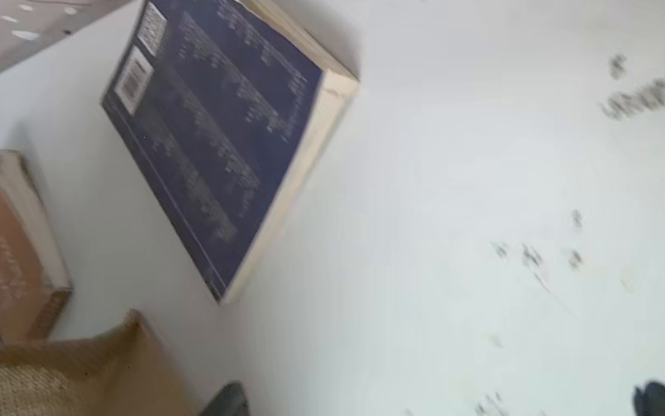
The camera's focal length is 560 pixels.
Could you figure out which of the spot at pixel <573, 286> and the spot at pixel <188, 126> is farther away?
the spot at pixel <188, 126>
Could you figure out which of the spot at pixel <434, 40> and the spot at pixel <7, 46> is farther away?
the spot at pixel <7, 46>
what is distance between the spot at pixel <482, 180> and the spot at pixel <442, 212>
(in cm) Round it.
2 centimetres
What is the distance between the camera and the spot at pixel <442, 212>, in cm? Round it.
23 centimetres
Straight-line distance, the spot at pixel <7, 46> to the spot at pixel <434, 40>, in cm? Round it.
51 centimetres
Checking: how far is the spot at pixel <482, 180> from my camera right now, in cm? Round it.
22 centimetres
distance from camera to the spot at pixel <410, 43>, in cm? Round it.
25 centimetres
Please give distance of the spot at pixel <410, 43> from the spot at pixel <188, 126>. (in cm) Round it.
15 centimetres
